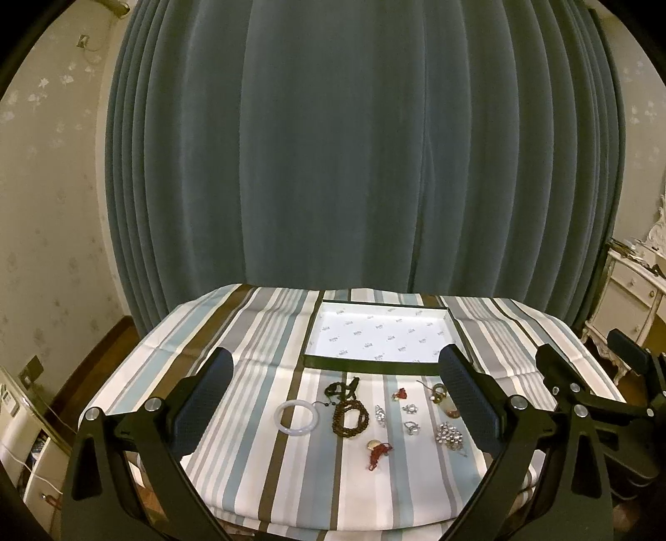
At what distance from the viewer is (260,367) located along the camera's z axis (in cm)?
45.4

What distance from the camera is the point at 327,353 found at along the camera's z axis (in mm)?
504

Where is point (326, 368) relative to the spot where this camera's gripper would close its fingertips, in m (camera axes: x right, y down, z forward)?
(-0.018, 0.137, 0.328)

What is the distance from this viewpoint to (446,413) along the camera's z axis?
1.168 ft

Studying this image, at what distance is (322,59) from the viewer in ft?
2.107

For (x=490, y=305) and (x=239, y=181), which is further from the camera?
(x=239, y=181)

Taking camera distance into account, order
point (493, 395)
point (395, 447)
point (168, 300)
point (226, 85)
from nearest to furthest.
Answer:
point (493, 395), point (395, 447), point (226, 85), point (168, 300)

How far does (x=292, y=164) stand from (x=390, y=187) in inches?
13.87

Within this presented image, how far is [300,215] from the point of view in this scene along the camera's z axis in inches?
35.67

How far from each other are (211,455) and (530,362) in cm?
65.2

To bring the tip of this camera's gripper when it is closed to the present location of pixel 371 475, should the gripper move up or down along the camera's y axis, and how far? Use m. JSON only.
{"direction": "down", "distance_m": 0.233}

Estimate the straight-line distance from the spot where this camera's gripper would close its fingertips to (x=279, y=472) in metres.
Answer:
0.275

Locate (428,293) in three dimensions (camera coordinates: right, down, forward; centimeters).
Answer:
(38.6, 6.4, 101.5)

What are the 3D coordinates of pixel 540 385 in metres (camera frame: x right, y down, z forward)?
(0.430, 0.226, 0.370)

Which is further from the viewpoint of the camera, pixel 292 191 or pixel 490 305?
pixel 292 191

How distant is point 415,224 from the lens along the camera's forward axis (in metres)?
0.885

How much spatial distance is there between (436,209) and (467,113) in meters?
0.408

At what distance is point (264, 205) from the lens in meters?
0.894

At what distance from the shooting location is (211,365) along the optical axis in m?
0.091

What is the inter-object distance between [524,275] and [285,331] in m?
1.091

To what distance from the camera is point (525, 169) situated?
2.611 feet

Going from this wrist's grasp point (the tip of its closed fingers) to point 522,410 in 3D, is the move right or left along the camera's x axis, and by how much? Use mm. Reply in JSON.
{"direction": "right", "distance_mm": 60}

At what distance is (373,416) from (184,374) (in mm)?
361

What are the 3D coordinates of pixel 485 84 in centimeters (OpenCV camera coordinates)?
(59.8, -77.5, 66.0)

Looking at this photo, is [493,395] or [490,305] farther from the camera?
[490,305]

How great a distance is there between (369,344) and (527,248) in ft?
3.048

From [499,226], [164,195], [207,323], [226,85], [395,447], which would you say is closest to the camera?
[395,447]
